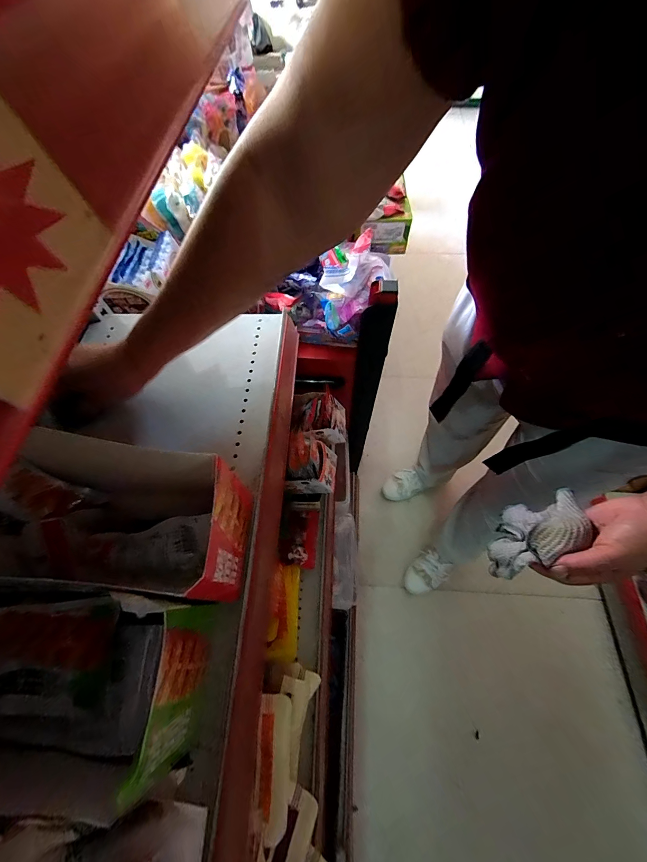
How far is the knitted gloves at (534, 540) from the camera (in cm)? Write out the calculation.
Endpoints: (487, 557), (590, 521)
Physical size ≈ 13.9 cm
Size in the image = √((590 - 487)² + (557 - 521)²) = 109 px
Focal length ≈ 320 px
Distance from the camera = focal length · physical size / size in the image = 320 · 13.9 / 109 = 40.8 cm
